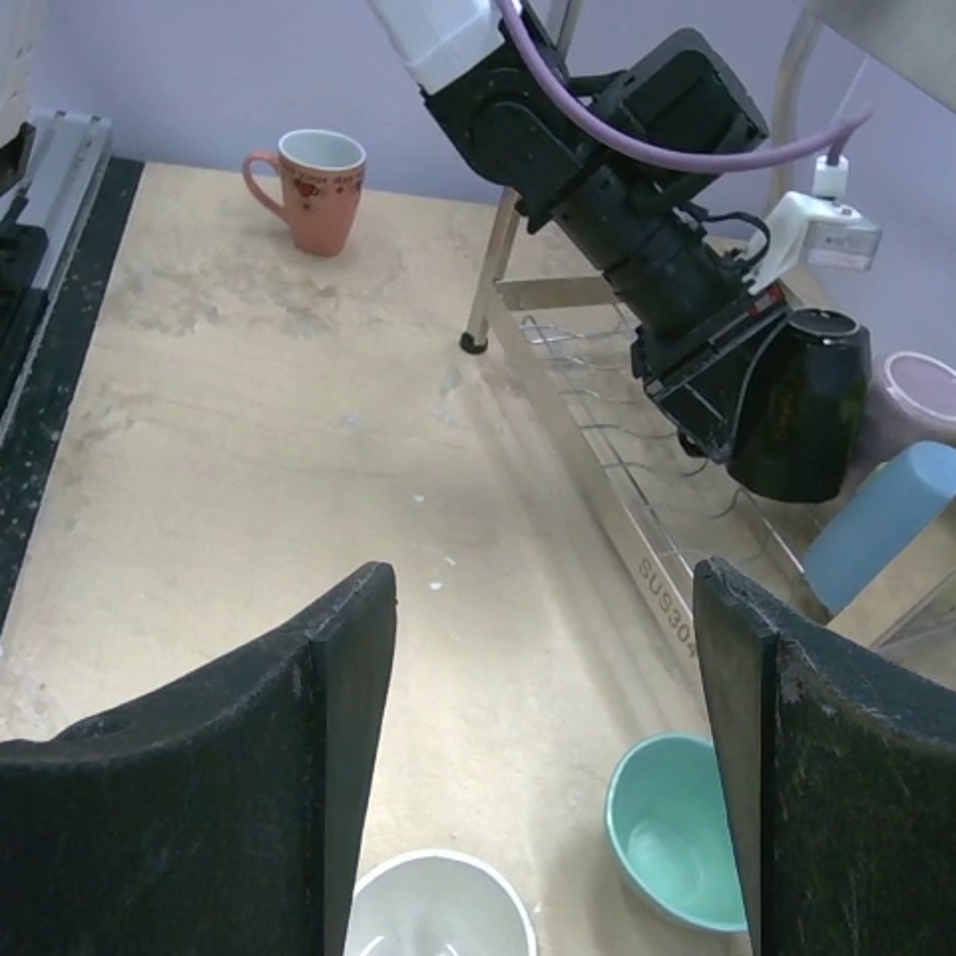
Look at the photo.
**Question:** If the teal cup near 666,805 gets towed away from the middle of the image, which side goes first, left or right?
(A) left
(B) right
**Answer:** (B) right

**Question:** A hand reaching in from which edge of the photo is less likely to knock the black cup near 807,387, left or right?
(A) right
(B) left
**Answer:** (B) left

**Question:** With col = int(2 * x / width), which index would the black cup near 807,387 get, column 1 or column 0?
(A) column 1
(B) column 0
**Answer:** (A) column 1

**Question:** If you crop this photo from the bottom edge upward, is the teal cup near 666,805 the last of the two to be cut away, compared with the black cup near 807,387?
(A) no
(B) yes
**Answer:** (A) no

